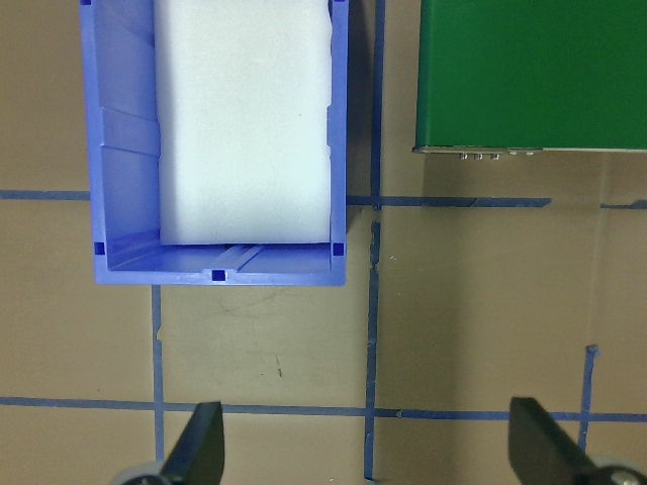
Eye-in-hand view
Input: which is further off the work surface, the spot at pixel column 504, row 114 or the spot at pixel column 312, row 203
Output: The spot at pixel column 504, row 114
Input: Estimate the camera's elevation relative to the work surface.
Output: 0.499 meters
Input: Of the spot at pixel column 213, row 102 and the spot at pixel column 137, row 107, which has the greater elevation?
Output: The spot at pixel column 137, row 107
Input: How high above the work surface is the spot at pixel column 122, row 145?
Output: 0.105 meters
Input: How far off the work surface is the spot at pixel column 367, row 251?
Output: 0.000 meters
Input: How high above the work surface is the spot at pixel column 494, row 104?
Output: 0.070 meters
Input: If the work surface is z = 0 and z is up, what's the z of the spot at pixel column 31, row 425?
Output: 0.000 meters
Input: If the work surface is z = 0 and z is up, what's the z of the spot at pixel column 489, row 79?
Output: 0.069 meters
